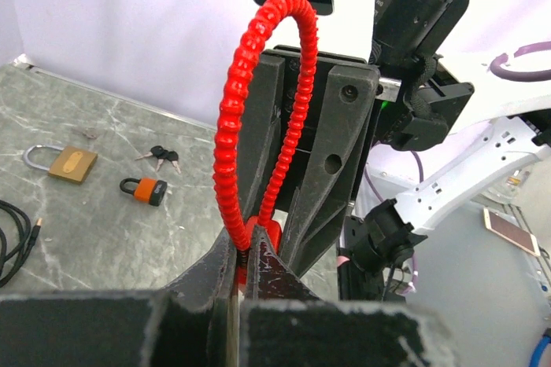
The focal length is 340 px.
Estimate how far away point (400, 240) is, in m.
0.52
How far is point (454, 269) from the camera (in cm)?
70.2
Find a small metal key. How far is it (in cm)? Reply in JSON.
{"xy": [171, 156], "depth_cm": 64.0}
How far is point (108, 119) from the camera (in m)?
0.66
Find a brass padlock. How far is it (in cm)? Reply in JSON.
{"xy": [70, 168], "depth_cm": 53.9}
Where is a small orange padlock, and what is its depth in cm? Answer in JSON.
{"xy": [151, 189], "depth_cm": 55.6}
